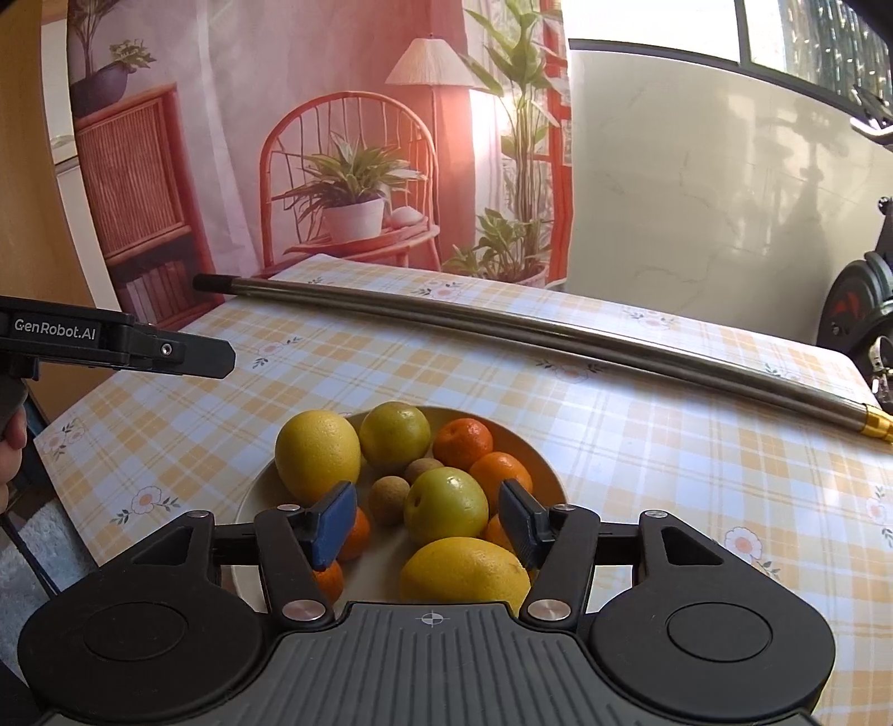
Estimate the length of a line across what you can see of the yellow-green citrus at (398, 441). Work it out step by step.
True size ≈ 4.4 cm
Endpoints: (374, 407), (412, 461)
Apparent size = sqrt((412 - 374)^2 + (461 - 407)^2) = 66 px
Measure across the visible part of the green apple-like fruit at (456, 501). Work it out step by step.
True size ≈ 4.5 cm
Endpoints: (404, 510), (486, 497)
Apparent size = sqrt((486 - 404)^2 + (510 - 497)^2) = 83 px
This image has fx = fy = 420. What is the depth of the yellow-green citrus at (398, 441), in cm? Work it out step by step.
Depth = focal length * true size / apparent size = 420 * 4.4 / 66 = 28.0 cm
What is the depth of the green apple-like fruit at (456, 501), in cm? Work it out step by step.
Depth = focal length * true size / apparent size = 420 * 4.5 / 83 = 22.8 cm
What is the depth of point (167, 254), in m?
0.648
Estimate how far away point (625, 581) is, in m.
0.197
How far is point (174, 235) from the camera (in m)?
0.641
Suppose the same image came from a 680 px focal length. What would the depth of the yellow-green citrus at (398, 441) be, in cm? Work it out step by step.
Depth = focal length * true size / apparent size = 680 * 4.4 / 66 = 45.3 cm
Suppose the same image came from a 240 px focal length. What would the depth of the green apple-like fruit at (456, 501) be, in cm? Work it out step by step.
Depth = focal length * true size / apparent size = 240 * 4.5 / 83 = 13.0 cm
